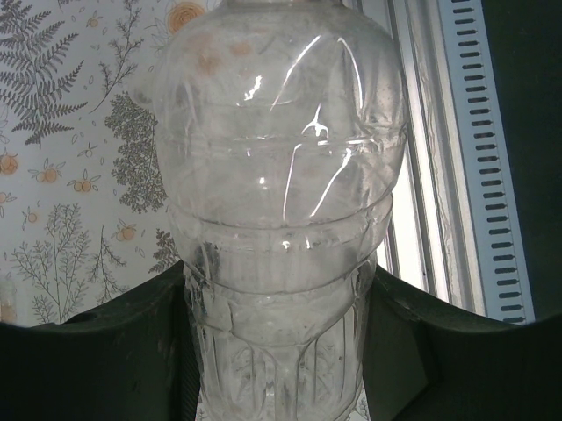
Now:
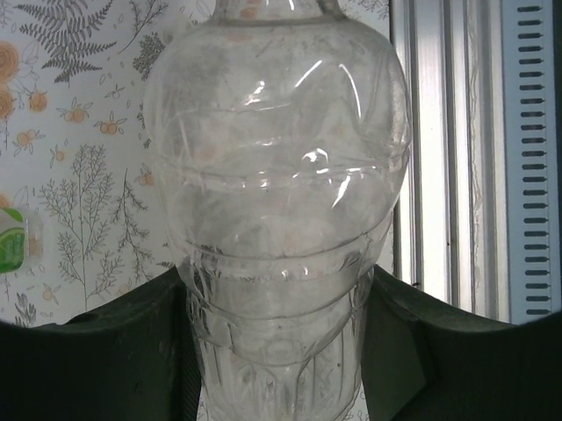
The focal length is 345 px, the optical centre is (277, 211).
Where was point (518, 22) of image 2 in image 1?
[462, 66]
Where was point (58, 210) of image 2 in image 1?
[32, 272]
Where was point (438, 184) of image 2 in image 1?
[409, 218]
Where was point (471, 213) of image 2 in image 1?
[443, 243]
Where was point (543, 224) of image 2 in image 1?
[509, 247]
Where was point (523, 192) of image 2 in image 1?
[487, 219]
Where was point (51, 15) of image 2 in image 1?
[20, 80]
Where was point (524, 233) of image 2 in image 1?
[493, 258]
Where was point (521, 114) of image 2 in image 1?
[475, 147]
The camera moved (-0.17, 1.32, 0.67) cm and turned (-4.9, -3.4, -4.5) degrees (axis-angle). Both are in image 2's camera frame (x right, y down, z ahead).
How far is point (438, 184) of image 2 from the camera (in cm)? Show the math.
Match in image 1: (409, 218)
Lens distortion: small
Corrected for the turn = (409, 218) rotated by (4.9, 3.4, 4.5) degrees = (433, 200)
Shift in y = 200 - 184 = 16 px
Pixels from centre = 200 - 211 = -11 px
Depth = (focal length · move down - pixels from centre · move ahead) / shift = (345 · 1.32 - (-11) · 0.67) / 16 = (455.4 - (-7.37)) / 16 = 462.77 / 16 = 28.9 cm
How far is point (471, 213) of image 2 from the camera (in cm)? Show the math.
Match in image 1: (443, 243)
Lens distortion: small
Corrected for the turn = (443, 243) rotated by (4.9, 3.4, 4.5) degrees = (466, 228)
Shift in y = 228 - 213 = 15 px
Pixels from centre = 228 - 211 = 17 px
Depth = (focal length · move down - pixels from centre · move ahead) / shift = (345 · 1.32 - 17 · 0.67) / 15 = (455.4 - 11.39) / 15 = 444.01 / 15 = 29.6 cm
